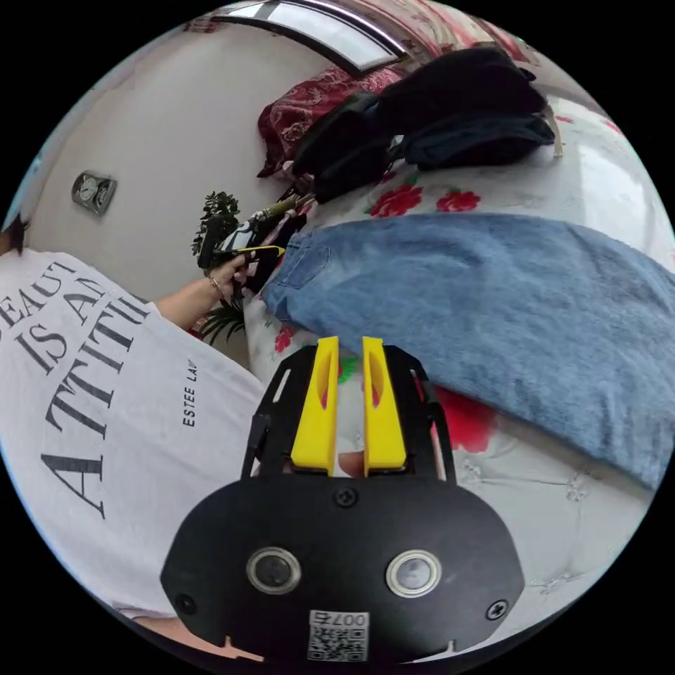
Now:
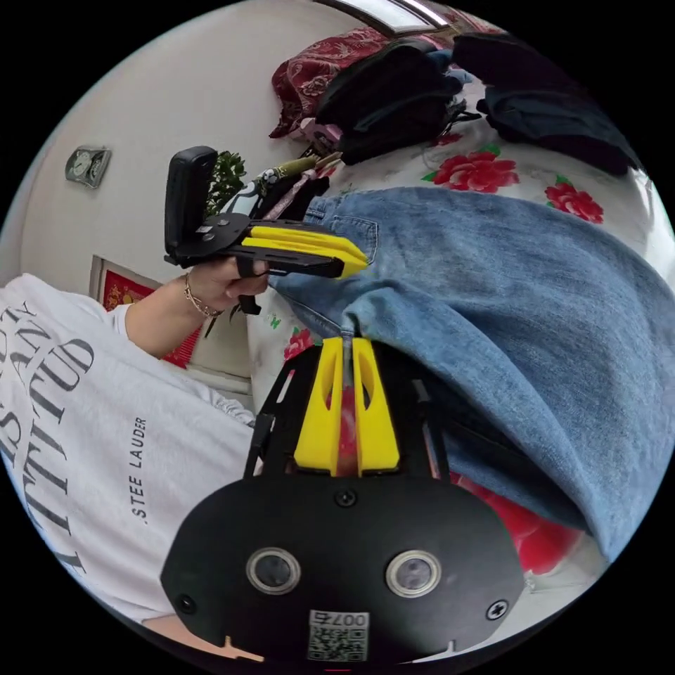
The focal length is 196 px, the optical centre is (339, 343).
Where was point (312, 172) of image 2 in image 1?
[292, 211]
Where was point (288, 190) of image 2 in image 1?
[275, 227]
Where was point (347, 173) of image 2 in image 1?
[319, 210]
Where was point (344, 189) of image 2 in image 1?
[316, 224]
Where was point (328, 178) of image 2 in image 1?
[305, 215]
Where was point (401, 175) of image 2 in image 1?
[353, 211]
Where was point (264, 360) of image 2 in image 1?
[260, 351]
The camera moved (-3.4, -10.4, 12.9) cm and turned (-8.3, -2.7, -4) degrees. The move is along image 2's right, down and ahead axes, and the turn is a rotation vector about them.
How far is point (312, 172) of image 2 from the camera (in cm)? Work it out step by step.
Same point in image 1: (292, 211)
Lens distortion: too large to triangulate
Estimated depth ≈ 48.0 cm
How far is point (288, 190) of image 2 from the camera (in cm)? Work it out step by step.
Same point in image 1: (275, 227)
Lens distortion: too large to triangulate
Estimated depth ≈ 48.0 cm
